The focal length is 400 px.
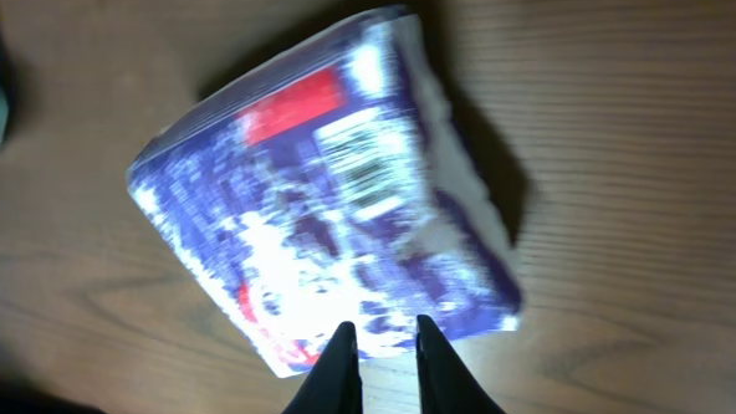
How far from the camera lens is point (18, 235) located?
11.14 inches

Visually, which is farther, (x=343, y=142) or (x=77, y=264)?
(x=77, y=264)

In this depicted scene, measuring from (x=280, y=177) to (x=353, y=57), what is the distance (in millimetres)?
48

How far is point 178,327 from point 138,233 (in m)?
0.083

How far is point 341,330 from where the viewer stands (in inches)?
3.40

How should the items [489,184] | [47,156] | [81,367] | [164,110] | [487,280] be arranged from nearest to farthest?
[487,280]
[489,184]
[164,110]
[47,156]
[81,367]

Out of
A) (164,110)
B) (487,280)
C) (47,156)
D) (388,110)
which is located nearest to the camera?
(388,110)

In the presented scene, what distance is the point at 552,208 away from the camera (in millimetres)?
182

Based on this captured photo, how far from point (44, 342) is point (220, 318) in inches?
7.77

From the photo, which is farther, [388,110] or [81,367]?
[81,367]

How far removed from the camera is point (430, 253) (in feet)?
0.469

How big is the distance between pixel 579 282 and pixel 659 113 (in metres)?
0.087

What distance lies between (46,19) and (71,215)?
12.2cm

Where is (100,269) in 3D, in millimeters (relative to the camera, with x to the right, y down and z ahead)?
(-185, 43, 280)

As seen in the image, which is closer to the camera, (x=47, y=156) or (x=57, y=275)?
(x=47, y=156)

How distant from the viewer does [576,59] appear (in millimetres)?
149

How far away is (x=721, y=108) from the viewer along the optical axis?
0.146 m

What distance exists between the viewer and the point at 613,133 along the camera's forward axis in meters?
0.159

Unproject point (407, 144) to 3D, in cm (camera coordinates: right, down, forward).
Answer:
(1.3, -2.0, 12.9)

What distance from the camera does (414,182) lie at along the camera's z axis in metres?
0.133

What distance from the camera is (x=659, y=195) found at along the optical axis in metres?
0.167

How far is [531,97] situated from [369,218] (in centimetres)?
8.3

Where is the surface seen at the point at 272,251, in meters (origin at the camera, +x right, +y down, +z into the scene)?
(-0.037, 0.017, 0.158)
